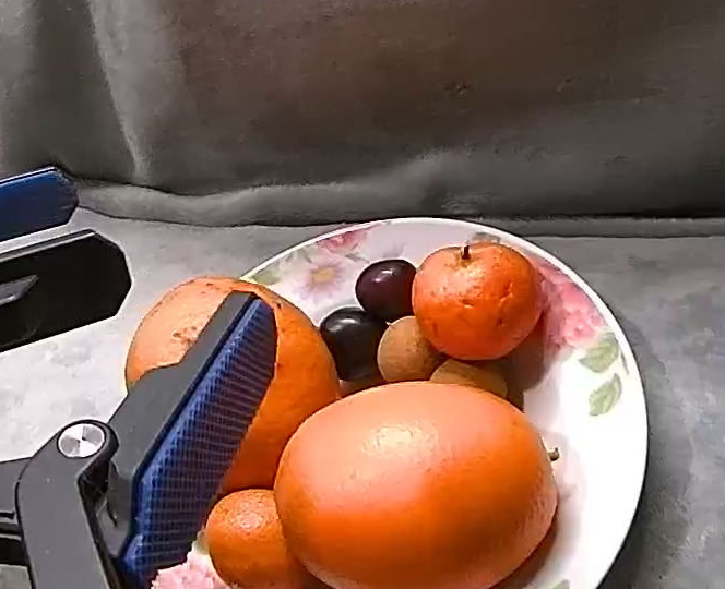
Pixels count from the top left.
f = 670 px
Seen from the camera, which is farther off, pixel column 19, row 314 or pixel column 288, row 19? pixel column 288, row 19
How far do you reckon pixel column 252, row 47 is from pixel column 19, row 314 (m)? Round it. Digits only. 0.17
which one closer to camera, pixel column 252, row 47 or pixel column 76, row 118? pixel column 252, row 47
